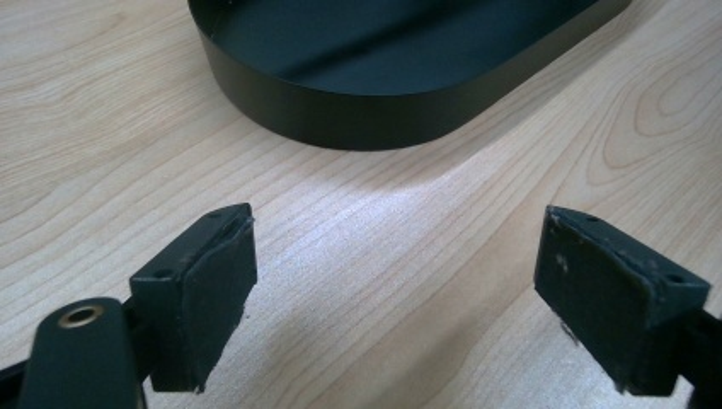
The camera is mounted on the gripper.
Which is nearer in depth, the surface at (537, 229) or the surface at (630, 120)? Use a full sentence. Of the surface at (537, 229) and the surface at (630, 120), the one in front from the camera's view is the surface at (537, 229).
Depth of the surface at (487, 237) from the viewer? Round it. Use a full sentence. Measured from the camera, the surface at (487, 237) is 5 inches away.
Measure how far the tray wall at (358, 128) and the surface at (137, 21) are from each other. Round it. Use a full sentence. The 3D distance between the tray wall at (358, 128) and the surface at (137, 21) comes to 6 inches.
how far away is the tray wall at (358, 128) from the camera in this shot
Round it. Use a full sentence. The picture puts the tray wall at (358, 128) at a depth of 6 inches.
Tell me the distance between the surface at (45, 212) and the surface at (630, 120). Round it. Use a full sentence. The distance of the surface at (45, 212) from the surface at (630, 120) is about 10 inches.
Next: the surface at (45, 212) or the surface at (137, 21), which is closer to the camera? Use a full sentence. In the depth comparison of the surface at (45, 212) and the surface at (137, 21), the closer one is the surface at (45, 212).
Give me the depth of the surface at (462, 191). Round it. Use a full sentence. The camera sees the surface at (462, 191) at a depth of 6 inches.
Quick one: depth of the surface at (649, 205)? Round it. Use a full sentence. From the lens, the surface at (649, 205) is about 6 inches away.
